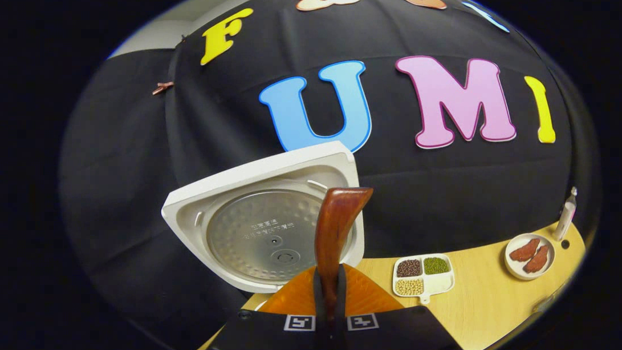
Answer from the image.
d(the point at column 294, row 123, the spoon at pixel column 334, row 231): 46.0 cm
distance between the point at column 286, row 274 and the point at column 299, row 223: 11.6 cm
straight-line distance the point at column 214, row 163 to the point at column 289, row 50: 49.4 cm
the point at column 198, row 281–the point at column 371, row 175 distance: 105.5 cm
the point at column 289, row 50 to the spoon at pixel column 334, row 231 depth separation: 34.8 cm
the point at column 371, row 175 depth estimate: 49.1 cm
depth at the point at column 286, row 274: 24.0 cm
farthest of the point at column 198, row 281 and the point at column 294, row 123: the point at column 198, row 281
